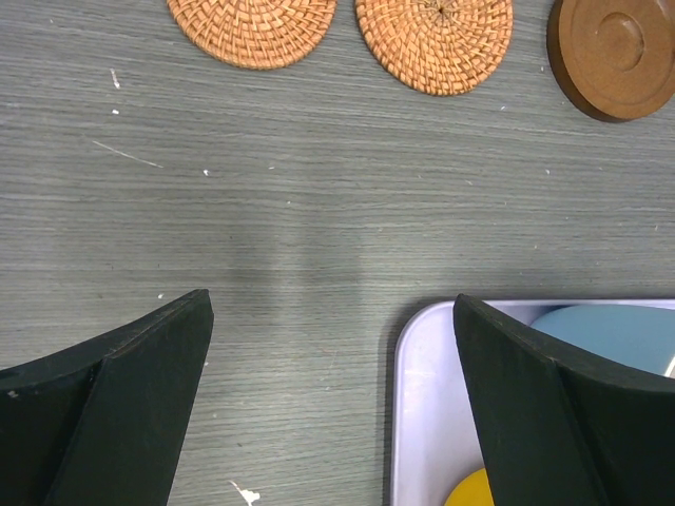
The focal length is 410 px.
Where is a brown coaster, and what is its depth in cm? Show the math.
Location: (251, 34)
Edges: (186, 34), (324, 34)
Size in the image = 324 - 186 = 138 px
Actual size: about 7.7 cm
Depth = focal length * actual size / size in the image = 410 * 7.7 / 138 = 22.9 cm
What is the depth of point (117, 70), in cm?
21.9
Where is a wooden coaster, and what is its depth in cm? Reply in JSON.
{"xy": [610, 47], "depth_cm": 28.6}
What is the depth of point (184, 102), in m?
0.227
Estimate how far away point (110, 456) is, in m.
0.083
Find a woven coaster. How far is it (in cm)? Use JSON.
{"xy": [441, 46], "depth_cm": 25.7}
